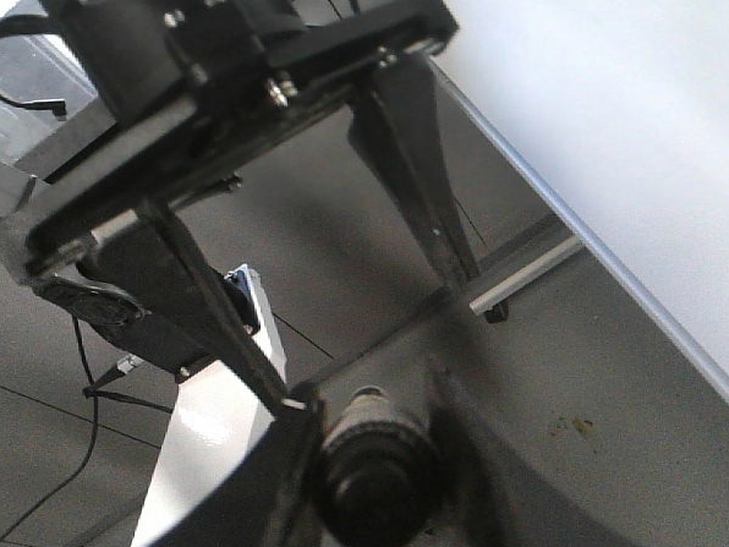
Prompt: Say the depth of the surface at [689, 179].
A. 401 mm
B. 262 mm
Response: A.

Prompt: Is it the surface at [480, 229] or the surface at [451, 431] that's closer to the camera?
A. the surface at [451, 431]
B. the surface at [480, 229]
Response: A.

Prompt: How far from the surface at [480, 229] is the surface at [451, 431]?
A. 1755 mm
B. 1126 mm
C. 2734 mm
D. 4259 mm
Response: B.

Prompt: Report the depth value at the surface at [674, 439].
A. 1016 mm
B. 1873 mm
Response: A.

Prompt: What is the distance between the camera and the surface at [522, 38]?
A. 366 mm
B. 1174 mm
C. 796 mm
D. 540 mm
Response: D.

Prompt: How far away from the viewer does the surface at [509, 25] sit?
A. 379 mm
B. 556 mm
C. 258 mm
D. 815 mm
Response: B.

